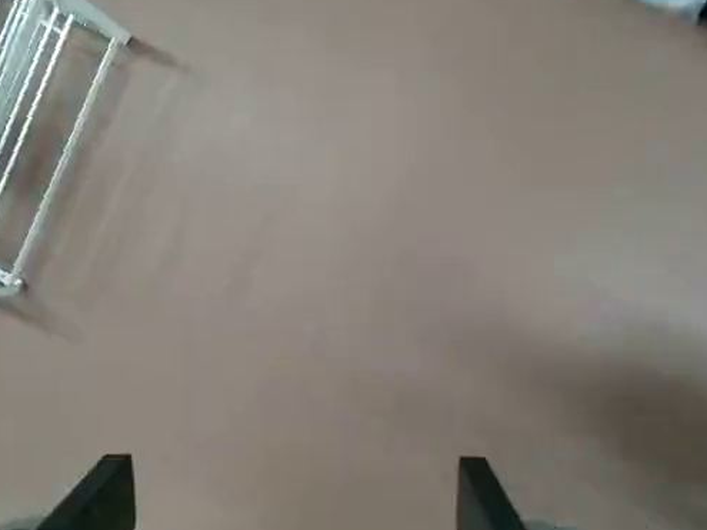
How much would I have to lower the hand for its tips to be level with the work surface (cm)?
45.2
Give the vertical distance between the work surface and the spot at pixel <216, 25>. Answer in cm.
0.0
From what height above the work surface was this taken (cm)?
60.1
